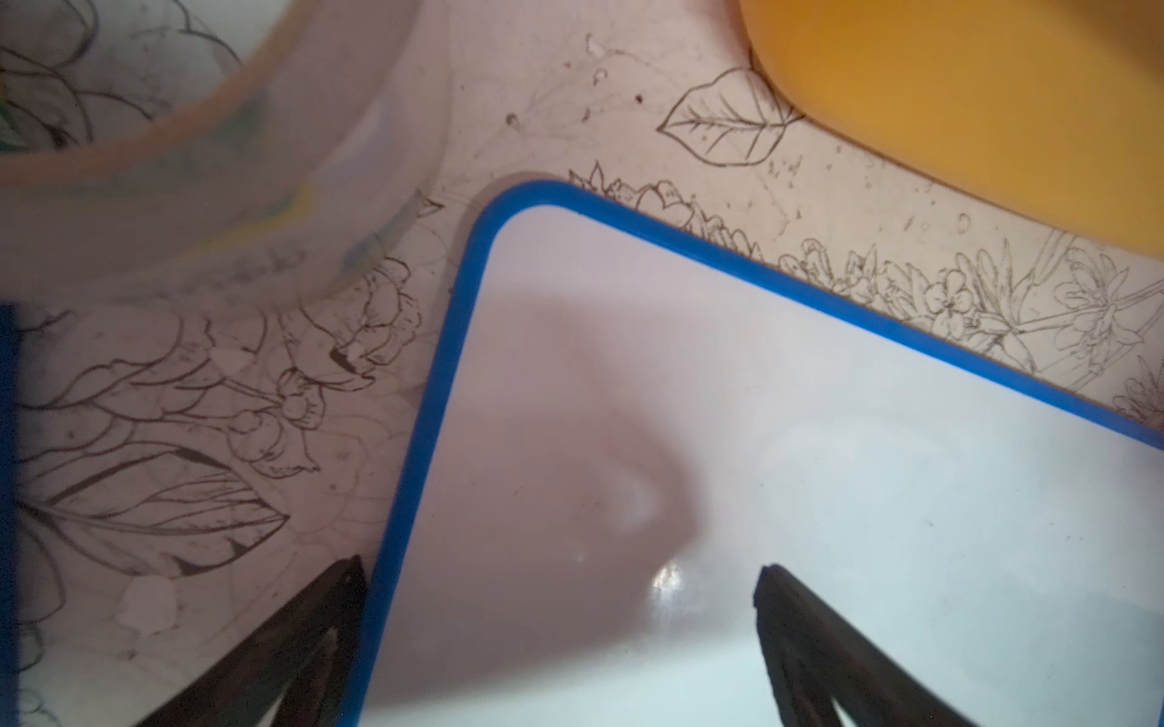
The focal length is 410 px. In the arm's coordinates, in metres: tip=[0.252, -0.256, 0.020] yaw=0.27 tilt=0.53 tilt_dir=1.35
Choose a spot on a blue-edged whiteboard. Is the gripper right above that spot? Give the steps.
Blue-edged whiteboard: at (681, 422)
Where the gripper would land: (549, 559)
Gap right in the image ≈ 0.038 m
Gap up in the image ≈ 0.032 m
Image right, in the arm's axes = (cos(yaw), sin(yaw)) = (cos(0.27), sin(0.27)) = (0.964, 0.267)
Image up, in the arm's axes = (-sin(yaw), cos(yaw)) = (-0.267, 0.964)
Move = gap right · image right + gap up · image up = 0.038 · (0.964, 0.267) + 0.032 · (-0.267, 0.964) = (0.028, 0.041) m
Target = tip + move = (0.252, -0.256) + (0.028, 0.041) = (0.280, -0.215) m
Length of the move = √(0.028² + 0.041²) = 0.050 m
Lined up (within 0.02 m)? 0.050 ≥ 0.02, so no
